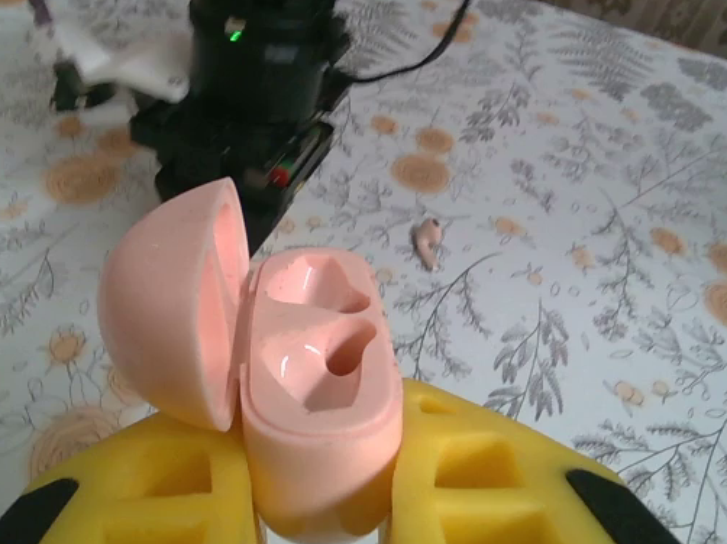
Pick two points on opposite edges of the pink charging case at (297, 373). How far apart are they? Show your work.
Real size ≈ 4.4 cm
Endpoints: (145, 218), (391, 469)
Apparent size = √((391 - 145)² + (469 - 218)²) = 351 px
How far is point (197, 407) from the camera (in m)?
0.063
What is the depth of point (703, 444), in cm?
26.3
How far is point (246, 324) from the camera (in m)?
0.080
